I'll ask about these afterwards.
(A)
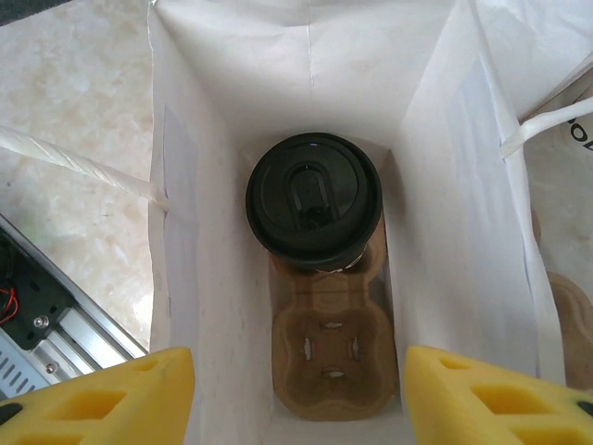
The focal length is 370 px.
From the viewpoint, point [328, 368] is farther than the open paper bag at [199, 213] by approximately 7.0 inches.
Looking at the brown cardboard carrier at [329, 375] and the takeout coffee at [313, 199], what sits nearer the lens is the takeout coffee.
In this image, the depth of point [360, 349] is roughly 13.4 inches.
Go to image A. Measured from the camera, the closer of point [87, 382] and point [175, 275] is point [87, 382].
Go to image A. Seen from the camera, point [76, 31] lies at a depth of 17.9 inches.
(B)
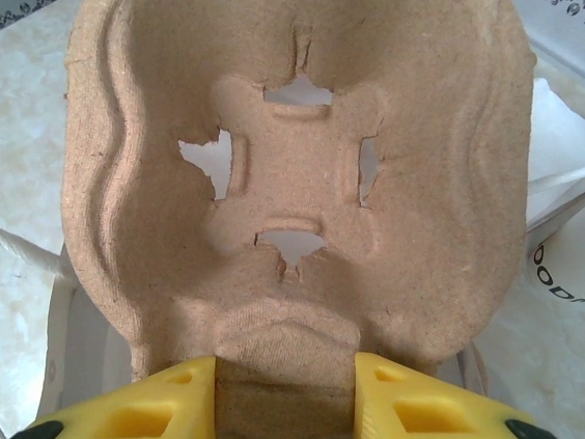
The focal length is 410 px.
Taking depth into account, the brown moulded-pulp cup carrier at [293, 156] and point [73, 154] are 2.6 inches apart.
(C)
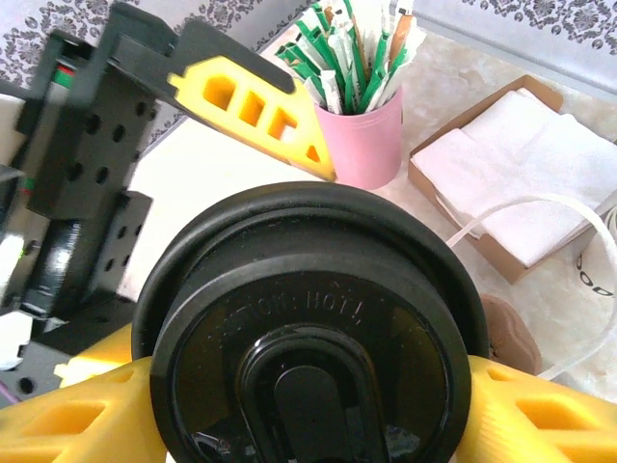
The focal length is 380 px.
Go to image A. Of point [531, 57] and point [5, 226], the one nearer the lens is point [531, 57].
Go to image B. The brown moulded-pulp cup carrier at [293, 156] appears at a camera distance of 5.1 inches.
